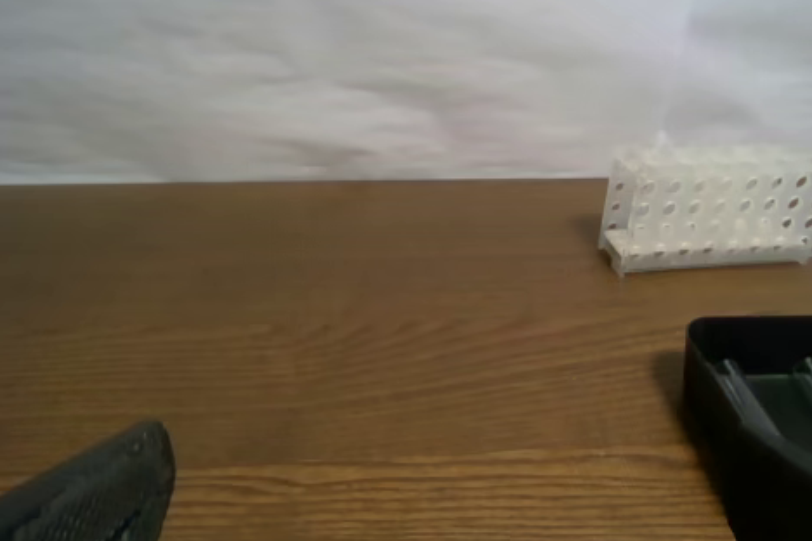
How much reach is still needed along the approach axis to get level with the perforated white block at x=722, y=205? Use centimetres. Return JSON.
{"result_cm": 35.5}
does the gripper need to shift right to line up with the perforated white block at x=722, y=205
Return JSON.
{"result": true}
